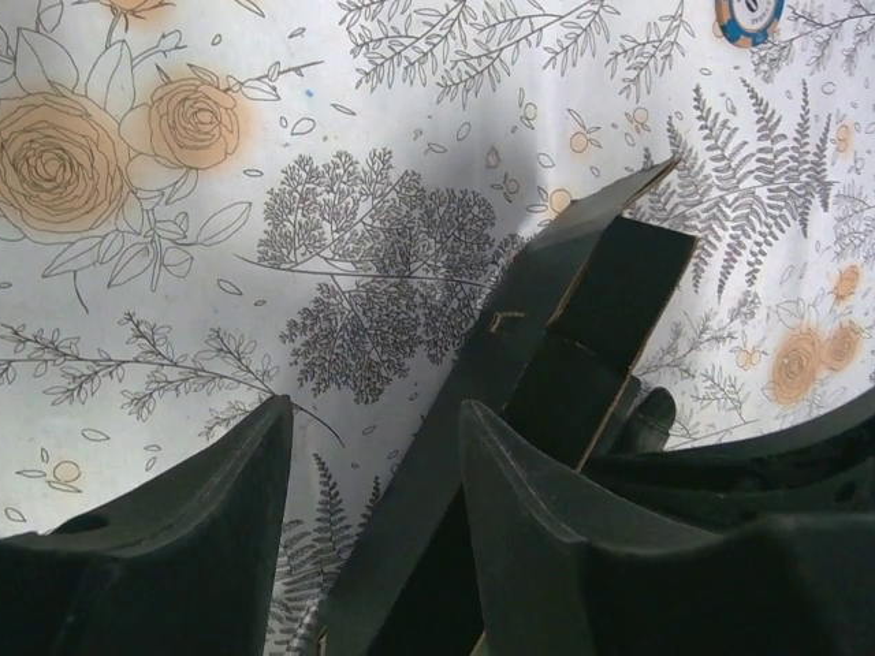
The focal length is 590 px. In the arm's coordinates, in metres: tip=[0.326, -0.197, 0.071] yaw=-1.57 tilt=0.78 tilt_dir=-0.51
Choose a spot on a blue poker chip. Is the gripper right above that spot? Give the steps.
Blue poker chip: pixel (748, 26)
Where the gripper would land: (302, 352)
Offset right in the picture: about 0.204 m
Offset up in the picture: about 0.128 m
Picture right, in the arm's axes = (cos(yaw), sin(yaw)) = (cos(-1.57), sin(-1.57)) = (0.001, -1.000)
Picture up, in the arm's axes = (-sin(yaw), cos(yaw)) = (1.000, 0.001)
Move = offset right * picture right + offset up * picture up = 0.204 * (0.001, -1.000) + 0.128 * (1.000, 0.001) = (0.128, -0.204) m
Goal = tip + move = (0.326, -0.197) + (0.128, -0.204) = (0.454, -0.401) m
Distance to move = sqrt(0.128^2 + (-0.204)^2) = 0.241 m
Lined up (within 0.02 m)? 0.241 >= 0.02, so no
